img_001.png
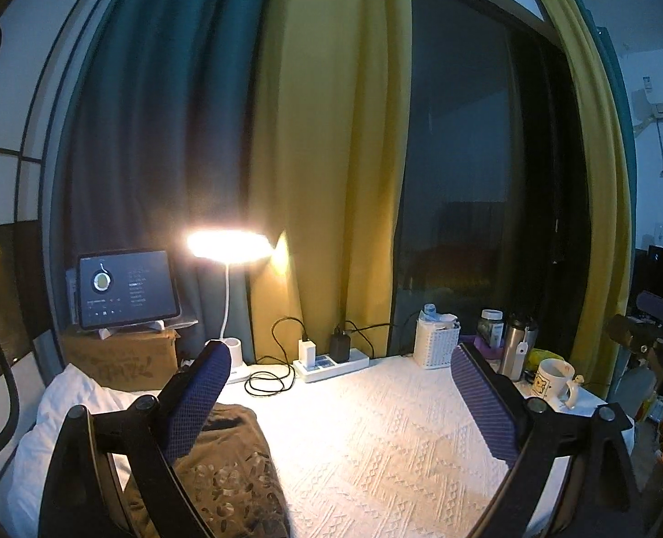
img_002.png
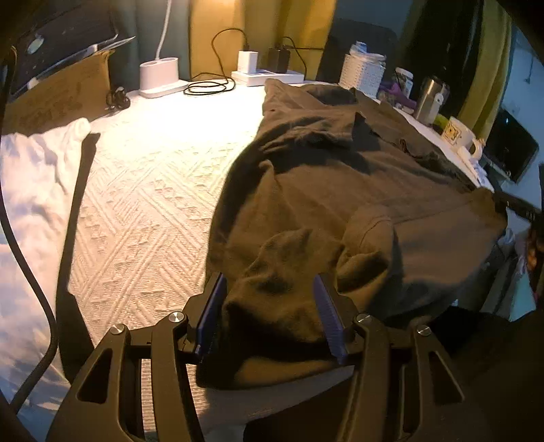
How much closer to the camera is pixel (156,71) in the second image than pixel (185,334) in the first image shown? 30.5 cm
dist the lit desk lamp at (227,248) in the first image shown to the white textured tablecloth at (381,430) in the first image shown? about 46.4 cm
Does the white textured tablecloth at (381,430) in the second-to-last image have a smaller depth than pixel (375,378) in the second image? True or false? false
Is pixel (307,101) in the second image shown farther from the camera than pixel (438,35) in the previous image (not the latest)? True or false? false
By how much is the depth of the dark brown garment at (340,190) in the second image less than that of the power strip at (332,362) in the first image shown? 47.6 cm
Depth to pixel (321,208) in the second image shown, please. about 17.3 cm
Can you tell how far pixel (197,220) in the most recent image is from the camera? about 15.3 cm
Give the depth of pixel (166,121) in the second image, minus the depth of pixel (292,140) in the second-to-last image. -28.7 cm
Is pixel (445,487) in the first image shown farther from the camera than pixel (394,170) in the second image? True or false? true
